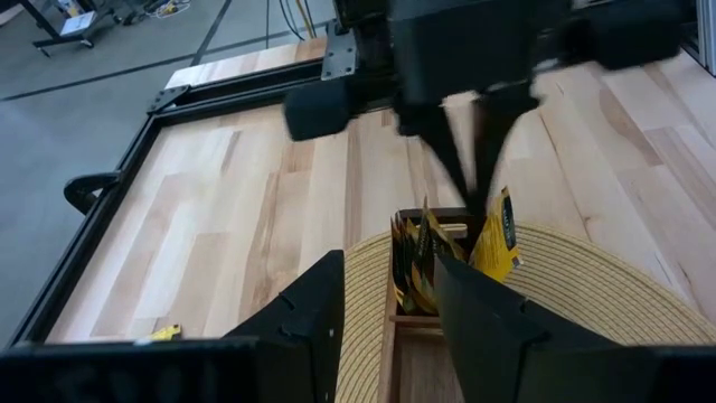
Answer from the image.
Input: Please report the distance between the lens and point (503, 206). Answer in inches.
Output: Depth: 8.4 inches.
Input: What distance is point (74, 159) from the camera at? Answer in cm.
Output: 223.9 centimeters or so.
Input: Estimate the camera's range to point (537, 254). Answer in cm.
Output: Approximately 30.6 centimeters.
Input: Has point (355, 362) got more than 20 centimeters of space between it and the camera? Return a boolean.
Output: true
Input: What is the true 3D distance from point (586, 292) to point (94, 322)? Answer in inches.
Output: Somewhere around 18.2 inches.
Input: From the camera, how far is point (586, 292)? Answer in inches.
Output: Roughly 10.9 inches.
